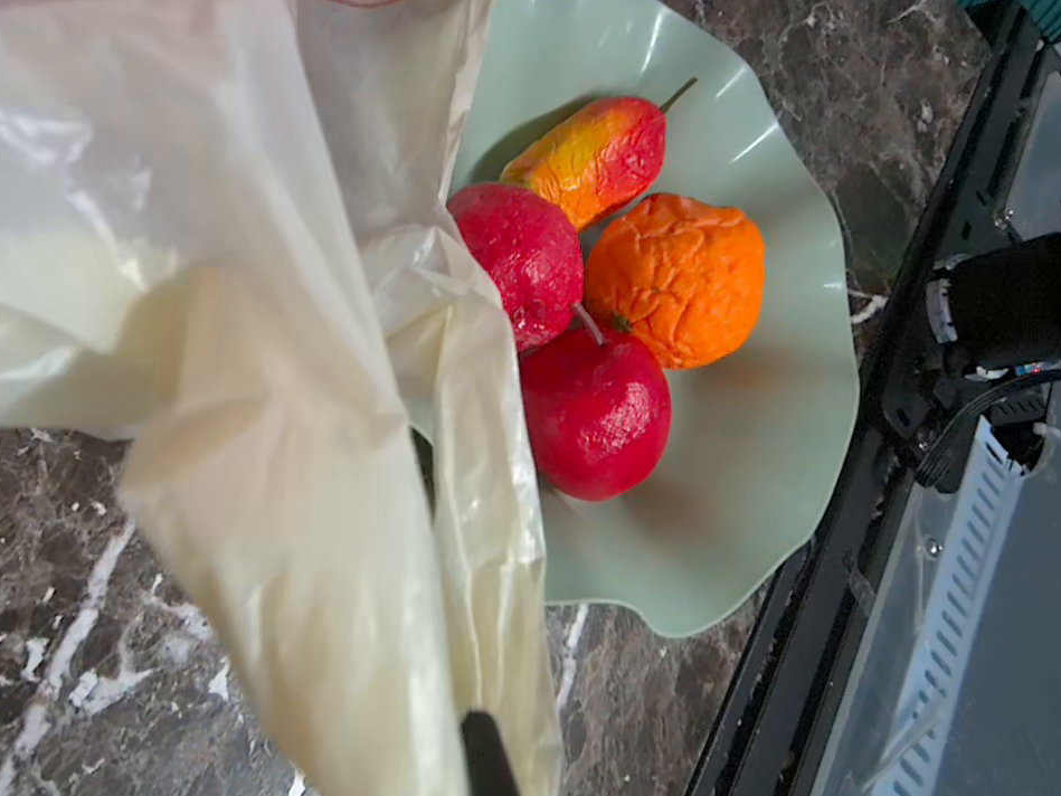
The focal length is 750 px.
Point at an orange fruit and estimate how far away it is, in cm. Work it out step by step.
Pixel: (680, 256)
Edges: (611, 225), (754, 325)
Span in the image = sqrt((754 - 611)^2 + (325 - 225)^2) = 174 px
Actual span: about 6.5 cm
Depth = focal length * actual span / span in the image = 750 * 6.5 / 174 = 28.0 cm
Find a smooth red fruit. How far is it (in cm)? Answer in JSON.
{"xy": [590, 387], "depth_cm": 25.6}
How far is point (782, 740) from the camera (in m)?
0.329
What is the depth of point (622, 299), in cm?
28.9
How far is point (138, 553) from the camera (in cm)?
23.2
